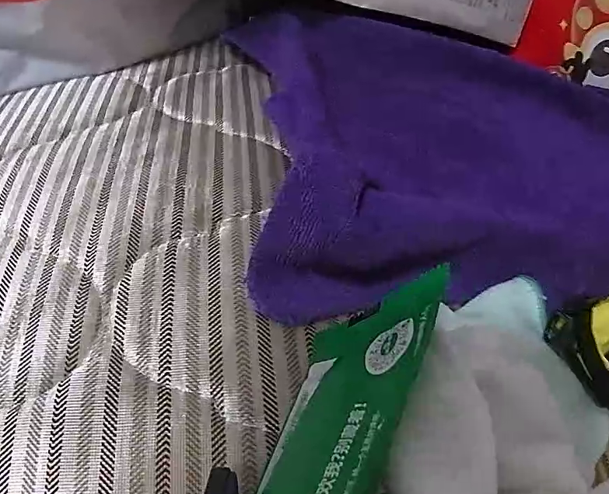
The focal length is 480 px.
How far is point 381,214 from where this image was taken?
14.6cm

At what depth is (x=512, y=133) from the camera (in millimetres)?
296

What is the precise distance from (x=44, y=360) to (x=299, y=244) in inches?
3.40

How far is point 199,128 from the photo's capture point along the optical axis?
9.19 inches

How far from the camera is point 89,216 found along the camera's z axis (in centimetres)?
17.8

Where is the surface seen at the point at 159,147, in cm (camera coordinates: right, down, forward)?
(-6.6, -4.9, 21.5)

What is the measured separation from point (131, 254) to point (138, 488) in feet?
0.284

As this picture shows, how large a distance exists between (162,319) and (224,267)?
0.101 feet

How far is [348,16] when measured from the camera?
0.294m

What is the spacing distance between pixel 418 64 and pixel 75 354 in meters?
0.283

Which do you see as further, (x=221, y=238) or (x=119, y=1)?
(x=119, y=1)

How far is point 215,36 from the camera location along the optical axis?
0.319m

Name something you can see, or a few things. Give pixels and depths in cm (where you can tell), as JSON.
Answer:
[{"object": "long dark-green wipes packet", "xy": [337, 482], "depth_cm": 8.4}, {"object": "striped bedcover", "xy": [10, 288], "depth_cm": 14.7}, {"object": "crumpled white cloth", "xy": [500, 482]}]

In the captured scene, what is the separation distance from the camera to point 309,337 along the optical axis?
154 mm

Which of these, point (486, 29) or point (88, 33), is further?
point (486, 29)

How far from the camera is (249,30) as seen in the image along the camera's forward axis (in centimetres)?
27.0

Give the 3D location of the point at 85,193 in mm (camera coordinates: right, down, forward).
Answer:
(-91, -27, 187)

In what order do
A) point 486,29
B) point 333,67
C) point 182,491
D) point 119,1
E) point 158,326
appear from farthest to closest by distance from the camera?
point 486,29 → point 333,67 → point 119,1 → point 158,326 → point 182,491
